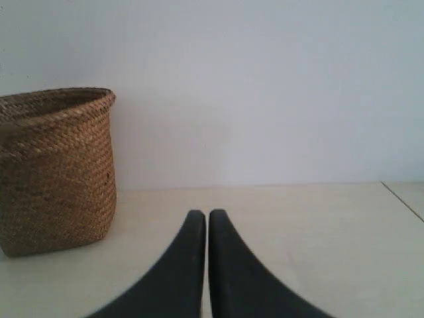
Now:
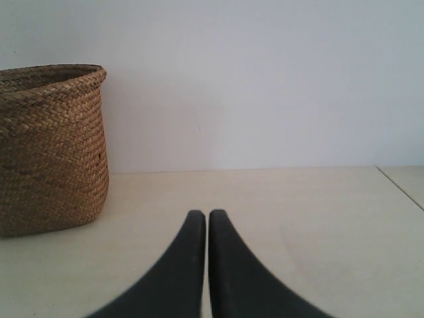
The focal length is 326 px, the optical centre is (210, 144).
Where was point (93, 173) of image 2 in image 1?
[101, 193]
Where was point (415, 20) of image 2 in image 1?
[414, 41]
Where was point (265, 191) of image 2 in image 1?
[269, 209]
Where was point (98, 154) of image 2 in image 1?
[106, 174]
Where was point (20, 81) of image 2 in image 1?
[33, 105]
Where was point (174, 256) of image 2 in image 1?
on the gripper
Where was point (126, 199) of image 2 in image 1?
[133, 218]
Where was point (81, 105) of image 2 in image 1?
[91, 128]
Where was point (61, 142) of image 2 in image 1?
[71, 164]
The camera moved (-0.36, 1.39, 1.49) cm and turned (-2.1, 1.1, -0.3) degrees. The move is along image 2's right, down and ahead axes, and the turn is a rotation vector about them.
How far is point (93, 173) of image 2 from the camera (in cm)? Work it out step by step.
Match in image 1: (101, 193)
Lens distortion: small
With the camera's turn undone = (101, 193) rotated by (2.1, -1.1, 0.3) degrees = (94, 181)
Disparity in y = 181 - 173 = 8 px, too small to triangulate
Depth ≈ 52.3 cm
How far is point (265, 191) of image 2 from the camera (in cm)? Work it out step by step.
Match in image 1: (269, 209)
Lens distortion: small
With the camera's turn undone = (269, 209) rotated by (2.1, -1.1, 0.3) degrees = (262, 197)
Disparity in y = 197 - 191 = 6 px, too small to triangulate
Depth ≈ 62.1 cm
